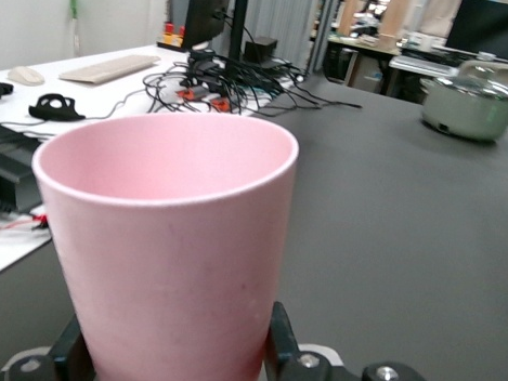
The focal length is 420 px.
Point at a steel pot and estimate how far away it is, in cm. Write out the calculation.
Pixel: (473, 107)
Endpoints: (476, 77), (476, 139)
Apparent size = 139 - 77 = 62 px
True size ≈ 18.4 cm
Distance from the camera = focal length * true size / apparent size = 420 * 18.4 / 62 = 124.6 cm
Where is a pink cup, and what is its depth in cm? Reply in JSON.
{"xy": [168, 205], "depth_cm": 8.2}
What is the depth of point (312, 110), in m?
1.262
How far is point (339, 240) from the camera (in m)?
0.649
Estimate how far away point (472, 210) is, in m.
0.813
